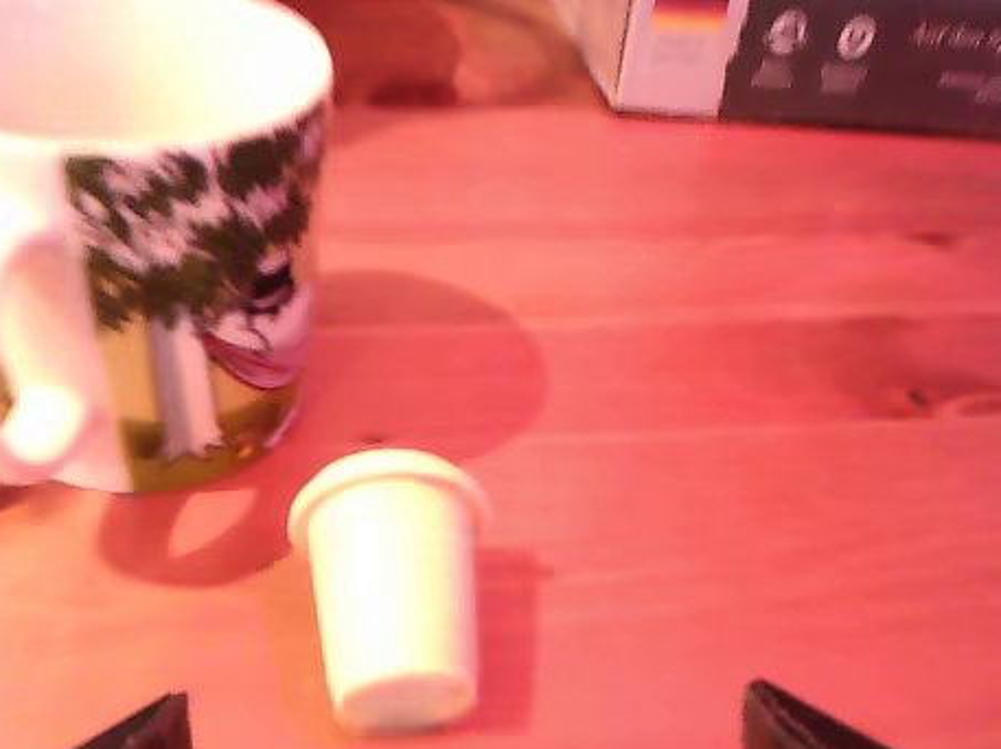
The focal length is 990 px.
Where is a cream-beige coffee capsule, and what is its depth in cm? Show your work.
Location: (395, 590)
Edge pixels: (385, 450), (385, 732)
Apparent size = 732 - 450 = 282 px
Actual size ~ 4.9 cm
Depth = focal length * actual size / apparent size = 990 * 4.9 / 282 = 17.2 cm
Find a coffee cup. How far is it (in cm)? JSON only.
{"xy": [110, 228], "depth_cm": 16.1}
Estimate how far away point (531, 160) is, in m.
0.35
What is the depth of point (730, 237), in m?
0.32
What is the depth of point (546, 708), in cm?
18.0
